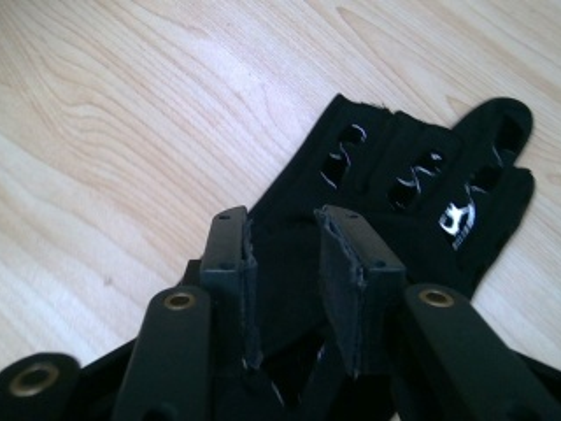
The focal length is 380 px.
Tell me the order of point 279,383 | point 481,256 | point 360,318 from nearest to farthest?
point 360,318 < point 279,383 < point 481,256

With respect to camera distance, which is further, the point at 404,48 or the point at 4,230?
the point at 404,48

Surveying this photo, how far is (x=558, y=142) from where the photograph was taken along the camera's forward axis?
192 mm

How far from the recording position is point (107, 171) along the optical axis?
0.183 m

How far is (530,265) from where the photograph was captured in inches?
6.98

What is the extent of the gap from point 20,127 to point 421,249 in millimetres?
204

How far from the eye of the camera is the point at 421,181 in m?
0.169

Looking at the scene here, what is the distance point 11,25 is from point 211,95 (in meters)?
0.125

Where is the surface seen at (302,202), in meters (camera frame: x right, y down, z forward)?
(0.009, -0.003, 0.170)

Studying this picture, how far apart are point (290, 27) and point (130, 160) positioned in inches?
4.34

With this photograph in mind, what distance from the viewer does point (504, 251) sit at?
17.9 centimetres

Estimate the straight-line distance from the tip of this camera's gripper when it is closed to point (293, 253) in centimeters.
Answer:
5.2

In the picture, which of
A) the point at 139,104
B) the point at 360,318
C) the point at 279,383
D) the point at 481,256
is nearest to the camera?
the point at 360,318

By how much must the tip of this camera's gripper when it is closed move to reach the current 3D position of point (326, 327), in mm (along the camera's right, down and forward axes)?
(18, 39, 38)

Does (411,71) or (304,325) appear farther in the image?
(411,71)

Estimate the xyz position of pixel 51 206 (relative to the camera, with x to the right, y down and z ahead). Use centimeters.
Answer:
(-11.2, -0.2, 17.8)

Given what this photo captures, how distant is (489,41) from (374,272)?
0.618ft

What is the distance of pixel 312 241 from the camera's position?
0.536 feet

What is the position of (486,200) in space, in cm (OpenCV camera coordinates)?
(8.7, -0.4, 16.9)

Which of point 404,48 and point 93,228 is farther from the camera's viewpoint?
point 404,48

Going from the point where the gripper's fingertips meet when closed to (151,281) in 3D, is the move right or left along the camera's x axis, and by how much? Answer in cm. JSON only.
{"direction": "left", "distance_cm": 5.9}

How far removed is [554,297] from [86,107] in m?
0.239

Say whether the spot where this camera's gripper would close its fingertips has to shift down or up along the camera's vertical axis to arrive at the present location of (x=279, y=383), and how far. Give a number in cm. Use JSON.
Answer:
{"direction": "down", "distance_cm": 5.9}

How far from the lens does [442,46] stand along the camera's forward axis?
0.668ft

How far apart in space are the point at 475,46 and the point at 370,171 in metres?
0.097

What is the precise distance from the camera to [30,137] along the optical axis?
0.611 feet

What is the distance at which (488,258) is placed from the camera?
0.166m
